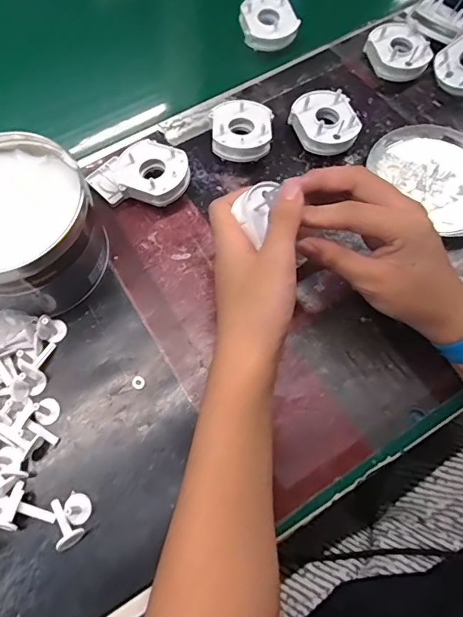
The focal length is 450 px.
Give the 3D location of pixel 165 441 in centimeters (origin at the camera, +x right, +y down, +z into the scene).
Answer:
(-5.4, 10.4, 37.1)

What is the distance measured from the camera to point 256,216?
1.121ft

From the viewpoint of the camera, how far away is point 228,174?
0.455 metres

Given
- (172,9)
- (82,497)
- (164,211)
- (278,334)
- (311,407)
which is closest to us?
(278,334)

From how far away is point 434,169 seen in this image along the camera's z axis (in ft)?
1.547

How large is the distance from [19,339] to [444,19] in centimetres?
58.7

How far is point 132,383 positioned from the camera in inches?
14.98

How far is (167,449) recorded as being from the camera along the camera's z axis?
0.369 m

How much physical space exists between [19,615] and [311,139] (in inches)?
18.13

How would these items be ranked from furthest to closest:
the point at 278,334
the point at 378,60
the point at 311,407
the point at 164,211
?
1. the point at 378,60
2. the point at 164,211
3. the point at 311,407
4. the point at 278,334

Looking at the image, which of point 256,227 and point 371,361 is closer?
point 256,227

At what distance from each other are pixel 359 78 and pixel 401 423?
37.6cm

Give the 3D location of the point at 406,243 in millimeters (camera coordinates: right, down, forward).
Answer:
(119, -46, 325)

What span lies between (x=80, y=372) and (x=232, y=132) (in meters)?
0.275

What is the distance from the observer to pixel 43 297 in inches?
14.90

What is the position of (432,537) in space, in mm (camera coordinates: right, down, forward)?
(205, 234, 530)

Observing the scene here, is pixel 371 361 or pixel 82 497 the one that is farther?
pixel 371 361

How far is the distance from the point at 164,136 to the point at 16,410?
12.11 inches

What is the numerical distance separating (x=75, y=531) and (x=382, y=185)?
1.098ft

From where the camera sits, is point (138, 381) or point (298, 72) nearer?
point (138, 381)

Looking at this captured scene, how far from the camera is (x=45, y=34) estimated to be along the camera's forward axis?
0.824 meters

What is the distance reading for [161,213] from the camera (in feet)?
1.424

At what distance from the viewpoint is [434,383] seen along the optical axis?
40.3 centimetres
